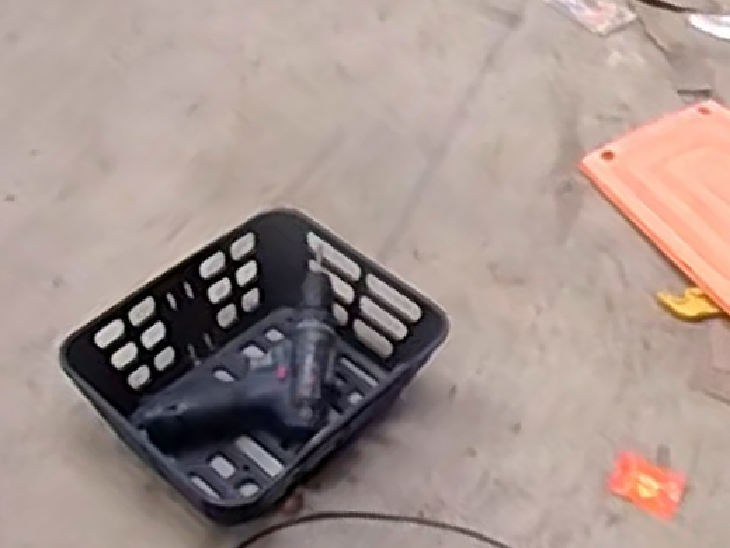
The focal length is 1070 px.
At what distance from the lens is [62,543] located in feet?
3.348

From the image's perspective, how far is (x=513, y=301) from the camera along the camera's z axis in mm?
1263

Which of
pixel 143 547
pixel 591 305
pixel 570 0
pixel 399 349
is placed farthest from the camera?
pixel 570 0

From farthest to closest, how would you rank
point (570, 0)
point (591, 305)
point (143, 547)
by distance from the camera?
1. point (570, 0)
2. point (591, 305)
3. point (143, 547)

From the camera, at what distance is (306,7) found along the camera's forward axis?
66.04 inches

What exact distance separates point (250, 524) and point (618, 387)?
1.439 ft

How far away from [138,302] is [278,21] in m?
0.684

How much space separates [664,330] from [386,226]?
363mm

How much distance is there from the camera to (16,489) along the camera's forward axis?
105.5cm

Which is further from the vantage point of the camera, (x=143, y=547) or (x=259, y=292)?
(x=259, y=292)

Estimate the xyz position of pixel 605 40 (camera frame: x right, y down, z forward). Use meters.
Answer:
(0.378, -0.367, 1.673)

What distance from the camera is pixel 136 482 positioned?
106.8cm

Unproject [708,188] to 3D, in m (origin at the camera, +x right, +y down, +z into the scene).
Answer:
(0.444, -0.110, 1.377)

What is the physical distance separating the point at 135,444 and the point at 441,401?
324 millimetres

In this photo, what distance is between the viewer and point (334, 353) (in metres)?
1.117

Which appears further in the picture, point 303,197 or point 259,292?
point 303,197

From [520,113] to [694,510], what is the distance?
656mm

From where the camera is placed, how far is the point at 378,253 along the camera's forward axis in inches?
52.15

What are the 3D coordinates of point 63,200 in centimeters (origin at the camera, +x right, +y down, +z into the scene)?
(-38.3, -9.4, 136.7)

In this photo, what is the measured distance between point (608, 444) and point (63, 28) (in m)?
0.945

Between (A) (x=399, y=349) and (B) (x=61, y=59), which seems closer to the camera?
(A) (x=399, y=349)

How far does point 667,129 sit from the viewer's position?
146.0cm

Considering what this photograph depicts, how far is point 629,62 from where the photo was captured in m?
1.636
